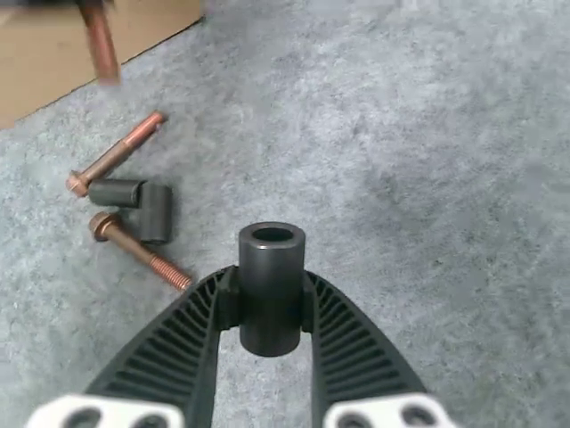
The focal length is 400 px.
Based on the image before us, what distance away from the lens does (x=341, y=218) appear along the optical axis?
0.22 metres

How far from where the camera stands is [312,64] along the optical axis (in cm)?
24.7

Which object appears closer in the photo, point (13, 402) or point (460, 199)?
point (460, 199)

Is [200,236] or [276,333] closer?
[276,333]

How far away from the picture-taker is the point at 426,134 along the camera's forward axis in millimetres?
219

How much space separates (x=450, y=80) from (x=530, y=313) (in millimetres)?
127

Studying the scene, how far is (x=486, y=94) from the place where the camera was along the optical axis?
21.6cm

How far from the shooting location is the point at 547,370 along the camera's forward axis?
0.18 m

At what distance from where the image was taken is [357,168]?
22.4 cm

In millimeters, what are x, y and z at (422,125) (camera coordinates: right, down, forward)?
(71, -49, 220)

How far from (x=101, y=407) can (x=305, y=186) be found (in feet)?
0.56

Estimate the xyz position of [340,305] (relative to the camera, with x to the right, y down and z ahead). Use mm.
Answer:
(13, 25, 109)

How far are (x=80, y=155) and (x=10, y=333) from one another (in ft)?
0.40

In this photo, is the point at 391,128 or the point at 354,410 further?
the point at 391,128

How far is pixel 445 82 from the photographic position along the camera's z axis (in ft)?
0.73

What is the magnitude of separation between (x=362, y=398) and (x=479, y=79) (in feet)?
0.65

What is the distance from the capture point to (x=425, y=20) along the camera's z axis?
0.772 feet
